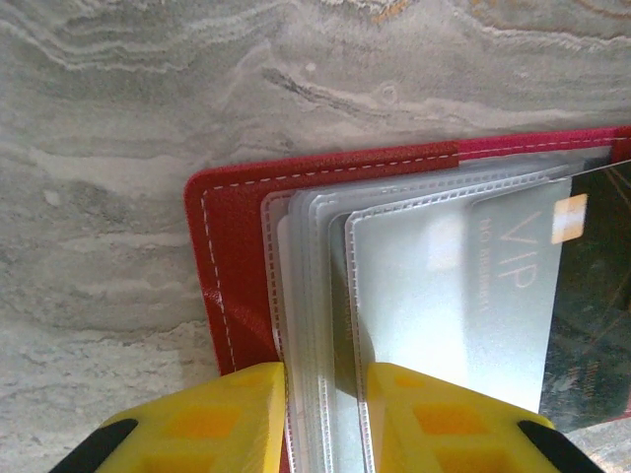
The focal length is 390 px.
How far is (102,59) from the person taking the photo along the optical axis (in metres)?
0.064

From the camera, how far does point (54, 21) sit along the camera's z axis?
0.061 metres

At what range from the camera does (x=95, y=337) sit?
0.082m

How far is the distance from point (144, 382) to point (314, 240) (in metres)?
0.053

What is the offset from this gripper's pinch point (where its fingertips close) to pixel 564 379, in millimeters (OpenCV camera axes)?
(69, 6, 17)

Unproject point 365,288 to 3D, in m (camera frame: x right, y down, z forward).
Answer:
(0.009, 0.011, 0.082)

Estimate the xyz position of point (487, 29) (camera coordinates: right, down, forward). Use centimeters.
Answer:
(3.5, -4.3, 7.9)

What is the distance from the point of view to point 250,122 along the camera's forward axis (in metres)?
0.074

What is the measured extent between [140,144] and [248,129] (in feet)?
0.065

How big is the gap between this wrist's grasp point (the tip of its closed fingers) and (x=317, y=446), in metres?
0.020

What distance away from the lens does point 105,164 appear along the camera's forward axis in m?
0.070

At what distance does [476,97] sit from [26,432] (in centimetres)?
12.5

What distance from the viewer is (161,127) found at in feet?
0.230

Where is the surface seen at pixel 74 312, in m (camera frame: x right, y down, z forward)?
(-0.051, 0.016, 0.079)

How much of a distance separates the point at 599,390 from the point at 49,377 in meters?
0.145

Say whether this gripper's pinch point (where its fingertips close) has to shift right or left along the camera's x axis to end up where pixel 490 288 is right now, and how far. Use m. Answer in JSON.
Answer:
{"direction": "right", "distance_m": 0.039}

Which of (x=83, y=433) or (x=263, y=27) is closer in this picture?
(x=263, y=27)

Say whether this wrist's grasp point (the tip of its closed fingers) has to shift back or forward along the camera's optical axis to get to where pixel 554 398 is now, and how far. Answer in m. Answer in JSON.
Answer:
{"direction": "forward", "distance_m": 0.019}

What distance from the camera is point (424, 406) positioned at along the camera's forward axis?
0.069 m

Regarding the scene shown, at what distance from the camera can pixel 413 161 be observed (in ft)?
0.272

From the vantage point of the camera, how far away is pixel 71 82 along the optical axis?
6.4cm

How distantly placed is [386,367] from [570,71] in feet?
0.260

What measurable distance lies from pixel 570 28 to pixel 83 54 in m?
0.098

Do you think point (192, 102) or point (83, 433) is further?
point (83, 433)
